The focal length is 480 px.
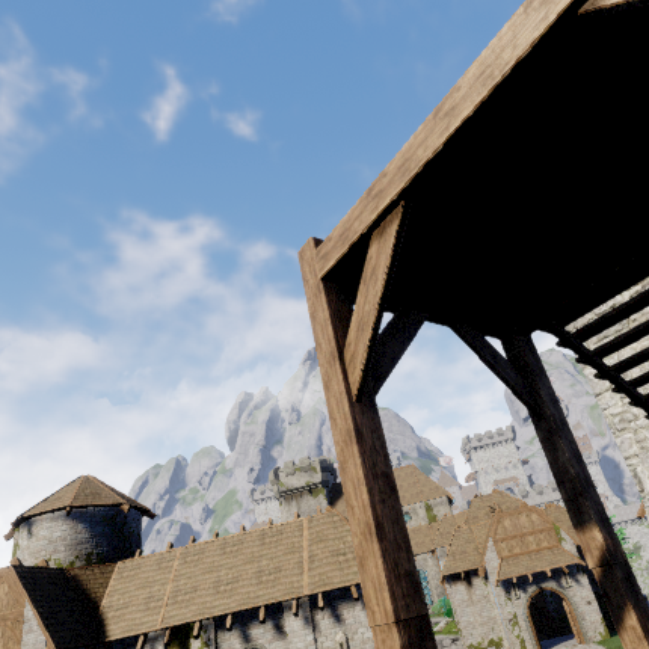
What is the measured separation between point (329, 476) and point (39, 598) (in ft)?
161

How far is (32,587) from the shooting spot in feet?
60.2

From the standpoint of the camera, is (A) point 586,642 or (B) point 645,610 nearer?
(B) point 645,610

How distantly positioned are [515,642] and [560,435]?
1322 inches

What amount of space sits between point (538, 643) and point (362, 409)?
3613 centimetres

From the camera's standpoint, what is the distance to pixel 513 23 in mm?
2977

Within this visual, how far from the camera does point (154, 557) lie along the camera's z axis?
71.5 feet

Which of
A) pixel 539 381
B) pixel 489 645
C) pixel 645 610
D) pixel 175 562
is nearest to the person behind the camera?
pixel 645 610

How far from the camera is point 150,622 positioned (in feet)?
61.8

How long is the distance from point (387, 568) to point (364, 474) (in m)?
0.65

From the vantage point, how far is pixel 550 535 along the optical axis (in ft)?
108

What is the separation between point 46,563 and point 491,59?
2461 centimetres

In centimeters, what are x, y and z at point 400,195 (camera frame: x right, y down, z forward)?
(58, -95, 365)

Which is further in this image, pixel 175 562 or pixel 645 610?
pixel 175 562

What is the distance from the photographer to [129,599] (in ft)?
66.0

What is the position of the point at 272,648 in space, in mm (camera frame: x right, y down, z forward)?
(-1955, 12443, 17746)

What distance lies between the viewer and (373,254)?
389 cm

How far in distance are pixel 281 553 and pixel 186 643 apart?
15.9 feet

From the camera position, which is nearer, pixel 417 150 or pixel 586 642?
pixel 417 150

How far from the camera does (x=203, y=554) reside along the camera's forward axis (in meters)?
21.1

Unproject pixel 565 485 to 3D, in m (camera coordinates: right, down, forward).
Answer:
(2.66, 1.78, 5.05)

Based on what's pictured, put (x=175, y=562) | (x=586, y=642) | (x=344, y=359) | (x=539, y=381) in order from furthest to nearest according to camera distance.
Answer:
(x=586, y=642) → (x=175, y=562) → (x=539, y=381) → (x=344, y=359)

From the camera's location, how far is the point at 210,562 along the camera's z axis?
67.8ft
